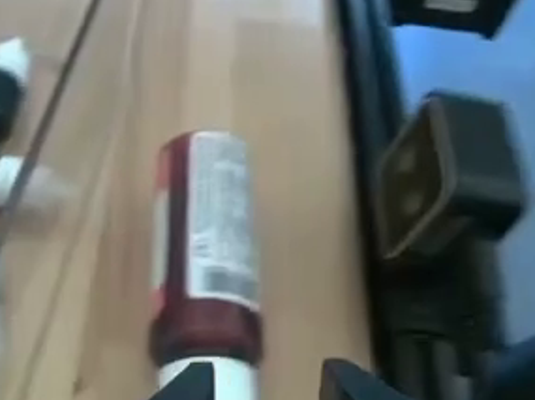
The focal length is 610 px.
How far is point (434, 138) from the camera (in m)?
0.190
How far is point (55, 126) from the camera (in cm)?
25.1
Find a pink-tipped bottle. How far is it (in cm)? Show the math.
Location: (203, 331)
Opposite edges: (152, 321), (259, 321)
Size in the image = 259 - 152 = 107 px
True size ≈ 3.1 cm
Distance = focal length × true size / size in the image = 610 × 3.1 / 107 = 17.7 cm
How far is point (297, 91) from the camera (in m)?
0.280
